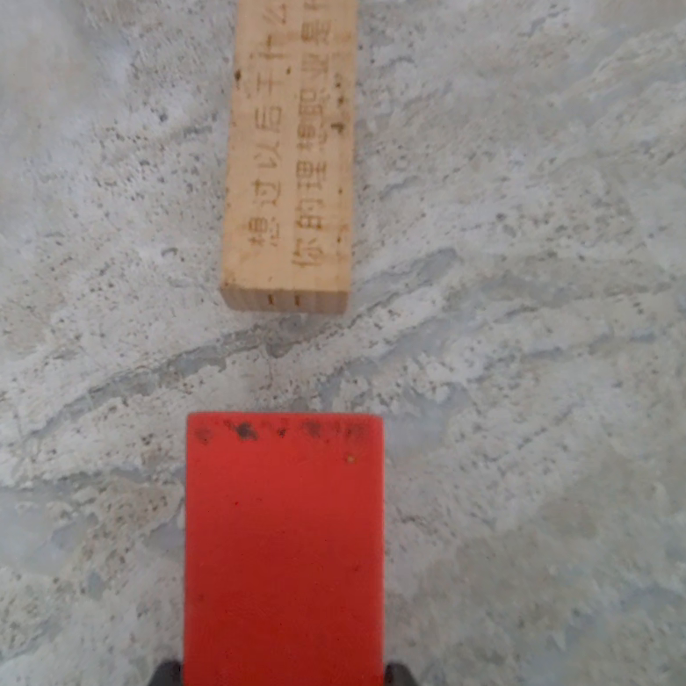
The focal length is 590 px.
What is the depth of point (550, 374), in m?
0.121
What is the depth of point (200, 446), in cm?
9.2
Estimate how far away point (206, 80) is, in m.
0.137
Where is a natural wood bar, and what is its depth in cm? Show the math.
Position in the image: (289, 117)
Opposite edges: (231, 115), (355, 118)
Span in pixels = sqrt((355 - 231)^2 + (118 - 115)^2) = 124 px
True span: about 2.5 cm
Depth = focal length * true span / span in pixels = 590 * 2.5 / 124 = 11.9 cm
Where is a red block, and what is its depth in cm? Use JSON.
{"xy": [282, 563], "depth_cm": 8.9}
